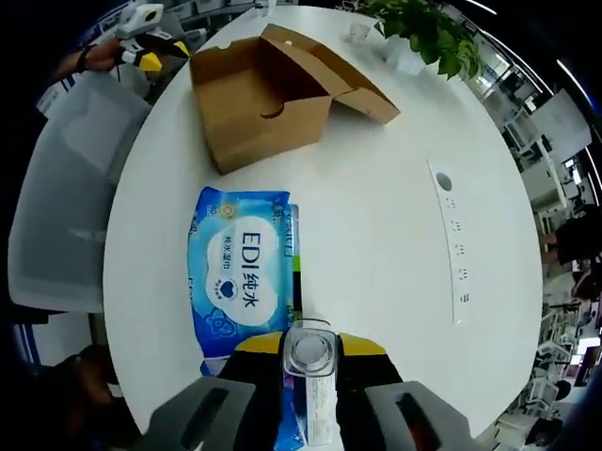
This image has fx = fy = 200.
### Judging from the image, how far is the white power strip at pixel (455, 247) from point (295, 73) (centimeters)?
38.1 cm

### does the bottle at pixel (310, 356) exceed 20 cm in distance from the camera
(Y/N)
N

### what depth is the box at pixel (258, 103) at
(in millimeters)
277 mm

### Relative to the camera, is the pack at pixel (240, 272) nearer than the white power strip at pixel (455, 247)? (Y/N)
Y

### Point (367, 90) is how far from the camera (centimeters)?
17.9 cm

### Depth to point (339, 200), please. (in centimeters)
25.5 cm

